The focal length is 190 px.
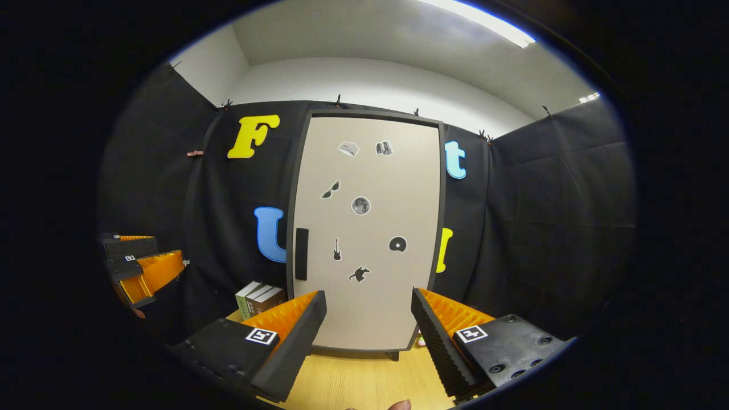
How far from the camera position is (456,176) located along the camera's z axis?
100.2 cm

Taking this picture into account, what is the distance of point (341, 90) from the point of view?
96.4cm

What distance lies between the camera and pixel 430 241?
1.428 feet

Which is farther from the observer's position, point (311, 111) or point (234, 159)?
point (234, 159)

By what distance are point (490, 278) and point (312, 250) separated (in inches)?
42.48

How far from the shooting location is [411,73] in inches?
41.67

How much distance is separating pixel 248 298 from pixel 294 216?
1.319 ft

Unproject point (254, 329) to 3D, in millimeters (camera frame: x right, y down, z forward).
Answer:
(-60, 74, 65)

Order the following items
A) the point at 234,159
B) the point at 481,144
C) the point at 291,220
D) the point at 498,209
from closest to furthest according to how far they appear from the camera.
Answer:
the point at 291,220 < the point at 234,159 < the point at 498,209 < the point at 481,144

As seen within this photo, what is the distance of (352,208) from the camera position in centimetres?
41.7

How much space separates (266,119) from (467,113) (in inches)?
55.76

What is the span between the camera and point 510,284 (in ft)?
2.293

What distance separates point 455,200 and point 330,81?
48.15 inches

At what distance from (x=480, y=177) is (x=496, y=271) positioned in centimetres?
69.1

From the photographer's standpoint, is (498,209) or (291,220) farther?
(498,209)

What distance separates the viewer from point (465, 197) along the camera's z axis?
101.9 cm

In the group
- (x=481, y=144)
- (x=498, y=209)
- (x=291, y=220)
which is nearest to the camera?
(x=291, y=220)

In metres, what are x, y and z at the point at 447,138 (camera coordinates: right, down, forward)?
(0.540, -0.524, 1.030)

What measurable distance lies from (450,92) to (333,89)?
941mm

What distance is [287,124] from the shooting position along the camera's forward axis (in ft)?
2.704

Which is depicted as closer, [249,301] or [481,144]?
[249,301]

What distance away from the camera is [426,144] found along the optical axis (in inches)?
17.36

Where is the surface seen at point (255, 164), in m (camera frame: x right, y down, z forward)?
(-0.555, -0.258, 0.781)
